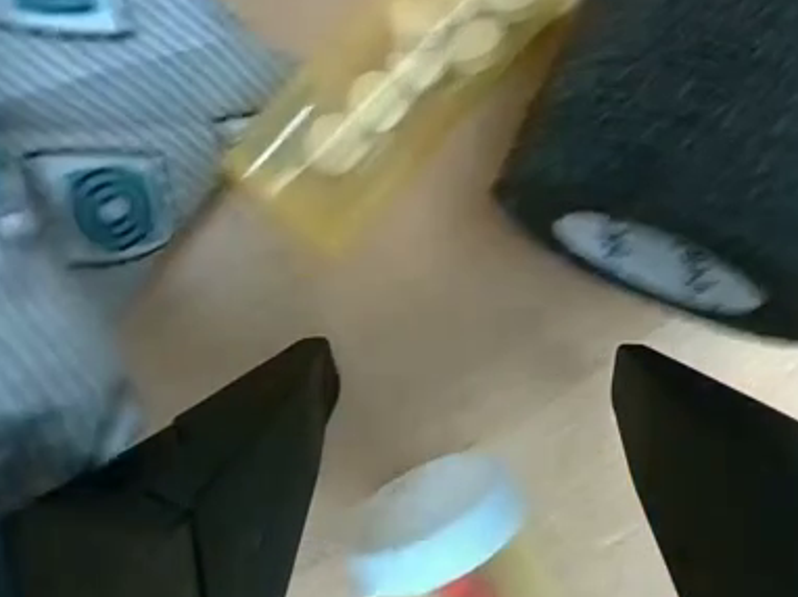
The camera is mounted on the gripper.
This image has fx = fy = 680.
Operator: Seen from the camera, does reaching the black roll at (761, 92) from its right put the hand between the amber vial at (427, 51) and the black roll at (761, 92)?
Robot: no
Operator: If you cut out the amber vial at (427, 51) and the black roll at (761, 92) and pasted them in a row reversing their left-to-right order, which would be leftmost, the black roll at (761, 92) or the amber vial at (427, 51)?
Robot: the black roll
